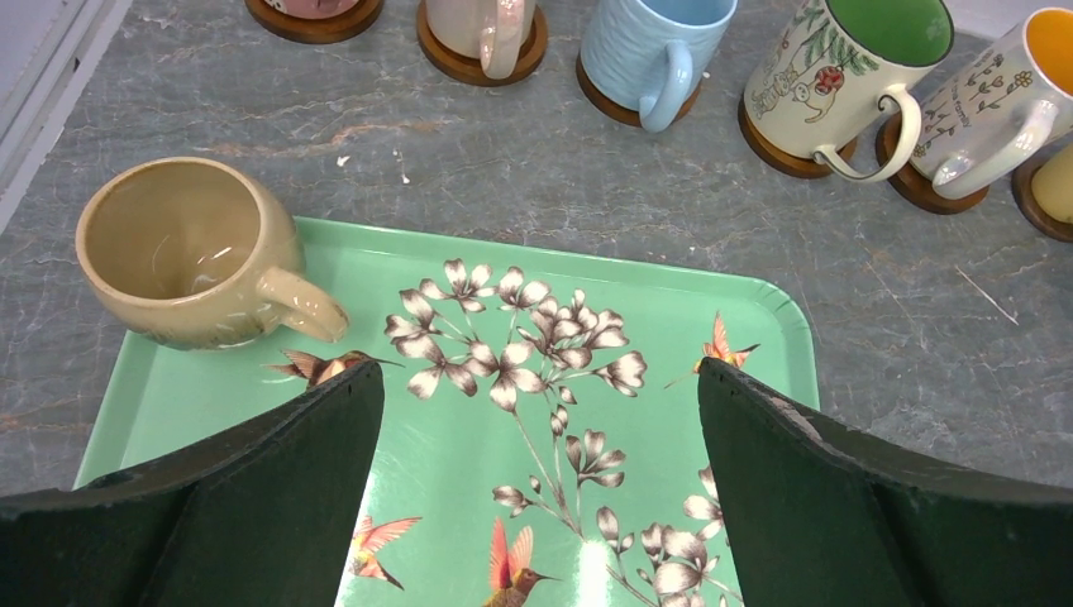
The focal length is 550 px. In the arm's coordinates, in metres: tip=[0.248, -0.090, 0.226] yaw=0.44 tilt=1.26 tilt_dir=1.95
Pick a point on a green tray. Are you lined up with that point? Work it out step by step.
Green tray: pixel (471, 467)
Going straight down, the gripper lands at: (480, 456)
Offset right in the picture ≈ -0.006 m
Offset up in the picture ≈ -0.006 m
Picture right, in the arm's axes = (cos(yaw), sin(yaw)) = (cos(0.44), sin(0.44)) = (0.905, 0.426)
Picture up, in the arm's axes = (-sin(yaw), cos(yaw)) = (-0.426, 0.905)
Move = offset right · picture right + offset up · picture up = -0.006 · (0.905, 0.426) + (-0.006) · (-0.426, 0.905) = (-0.003, -0.008) m
Target = tip + move = (0.248, -0.090) + (-0.003, -0.008) = (0.245, -0.098) m
Distance to move = √((-0.003)² + (-0.008)²) = 0.009 m
Lined up (within 0.02 m)? 0.009 < 0.02, so yes
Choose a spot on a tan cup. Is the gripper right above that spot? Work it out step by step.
Tan cup: pixel (187, 245)
Going straight down, the gripper lands at: (480, 456)
Offset right in the picture ≈ -0.185 m
Offset up in the picture ≈ 0.120 m
Picture right, in the arm's axes = (cos(yaw), sin(yaw)) = (cos(0.44), sin(0.44)) = (0.905, 0.426)
Picture up, in the arm's axes = (-sin(yaw), cos(yaw)) = (-0.426, 0.905)
Move = offset right · picture right + offset up · picture up = -0.185 · (0.905, 0.426) + 0.120 · (-0.426, 0.905) = (-0.219, 0.030) m
Target = tip + move = (0.248, -0.090) + (-0.219, 0.030) = (0.029, -0.060) m
Distance to move = √((-0.219)² + 0.030²) = 0.221 m
Lined up (within 0.02 m)? 0.221 ≥ 0.02, so no
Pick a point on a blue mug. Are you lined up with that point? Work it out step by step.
Blue mug: pixel (649, 41)
Going straight down, the gripper lands at: (480, 456)
Offset right in the picture ≈ 0.101 m
Offset up in the picture ≈ 0.276 m
Picture right, in the arm's axes = (cos(yaw), sin(yaw)) = (cos(0.44), sin(0.44)) = (0.905, 0.426)
Picture up, in the arm's axes = (-sin(yaw), cos(yaw)) = (-0.426, 0.905)
Move = offset right · picture right + offset up · picture up = 0.101 · (0.905, 0.426) + 0.276 · (-0.426, 0.905) = (-0.026, 0.293) m
Target = tip + move = (0.248, -0.090) + (-0.026, 0.293) = (0.222, 0.203) m
Distance to move = √((-0.026)² + 0.293²) = 0.294 m
Lined up (within 0.02 m)? 0.294 ≥ 0.02, so no
